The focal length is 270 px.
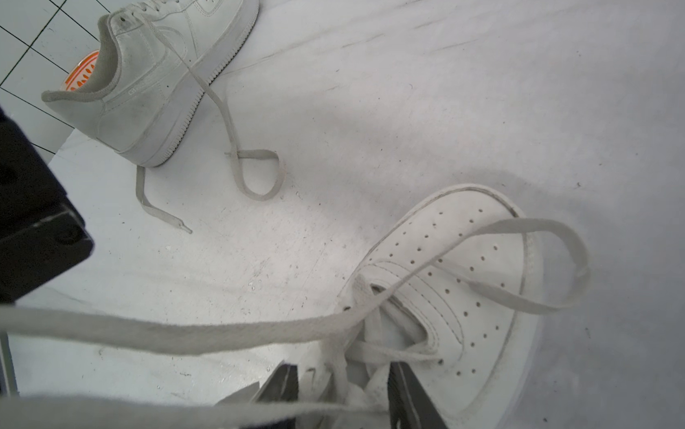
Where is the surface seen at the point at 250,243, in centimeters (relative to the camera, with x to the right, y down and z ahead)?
(-8.5, 2.5, 25.3)

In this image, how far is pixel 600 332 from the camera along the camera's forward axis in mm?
140

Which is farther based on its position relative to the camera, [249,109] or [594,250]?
[249,109]

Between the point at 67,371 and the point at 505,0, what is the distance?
54.6 centimetres

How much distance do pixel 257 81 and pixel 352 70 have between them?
130mm

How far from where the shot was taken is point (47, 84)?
1.689ft

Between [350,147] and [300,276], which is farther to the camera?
[350,147]

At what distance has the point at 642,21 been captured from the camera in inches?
7.42

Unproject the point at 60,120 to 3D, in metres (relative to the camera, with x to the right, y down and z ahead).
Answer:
(-0.560, -0.174, 0.544)

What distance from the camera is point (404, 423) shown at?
7.4 cm

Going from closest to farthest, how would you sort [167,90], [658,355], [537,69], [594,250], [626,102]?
1. [658,355]
2. [594,250]
3. [626,102]
4. [537,69]
5. [167,90]

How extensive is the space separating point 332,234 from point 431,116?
0.12m

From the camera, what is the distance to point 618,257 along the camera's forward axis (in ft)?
0.49

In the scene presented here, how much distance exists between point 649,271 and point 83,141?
726 mm

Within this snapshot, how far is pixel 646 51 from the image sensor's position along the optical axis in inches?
7.11

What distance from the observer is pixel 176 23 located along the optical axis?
12.83 inches

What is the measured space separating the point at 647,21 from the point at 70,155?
2.471 feet

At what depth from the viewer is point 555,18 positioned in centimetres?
21.4

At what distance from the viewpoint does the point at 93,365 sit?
0.903 feet

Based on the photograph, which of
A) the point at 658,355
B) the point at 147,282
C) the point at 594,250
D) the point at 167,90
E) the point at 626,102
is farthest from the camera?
the point at 167,90

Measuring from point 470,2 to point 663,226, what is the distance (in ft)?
0.73

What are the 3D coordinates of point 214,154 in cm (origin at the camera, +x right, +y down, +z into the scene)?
(-15.1, -6.5, 32.2)

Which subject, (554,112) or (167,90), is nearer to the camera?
(554,112)
